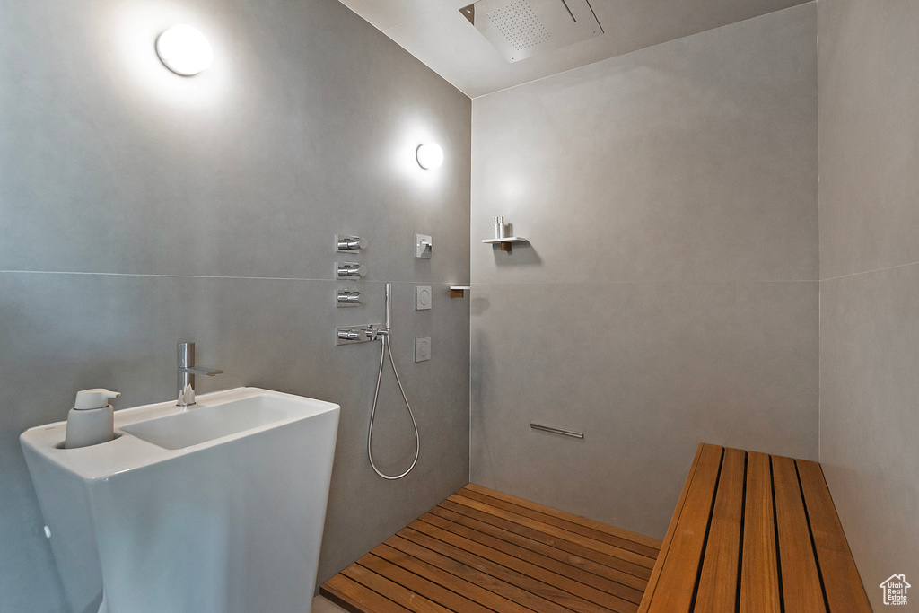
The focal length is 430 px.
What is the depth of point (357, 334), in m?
1.790
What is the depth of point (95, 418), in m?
0.918
